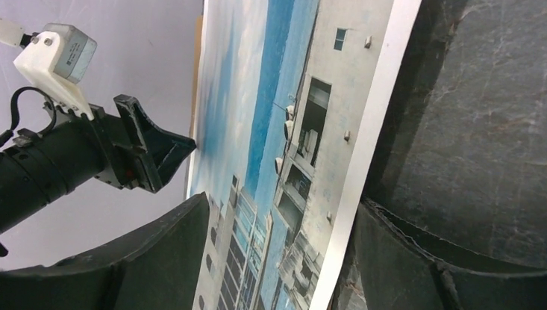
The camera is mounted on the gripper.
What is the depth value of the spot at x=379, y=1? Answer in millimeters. It's 138mm away.
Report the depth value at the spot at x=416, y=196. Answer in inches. It's 4.9in away.
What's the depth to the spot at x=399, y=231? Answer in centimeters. 9.6cm.
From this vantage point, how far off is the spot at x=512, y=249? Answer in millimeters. 94mm from the camera.
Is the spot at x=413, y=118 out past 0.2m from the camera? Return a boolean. False
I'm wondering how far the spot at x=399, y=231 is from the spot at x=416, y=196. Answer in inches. 1.3in
